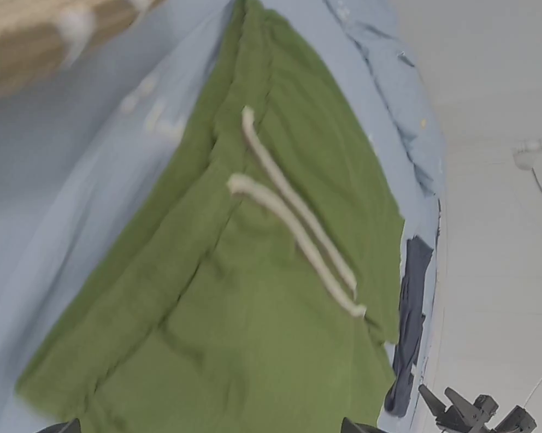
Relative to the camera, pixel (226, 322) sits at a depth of 6 inches.
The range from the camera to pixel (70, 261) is 4 inches.
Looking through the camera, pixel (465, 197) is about 45 inches away.
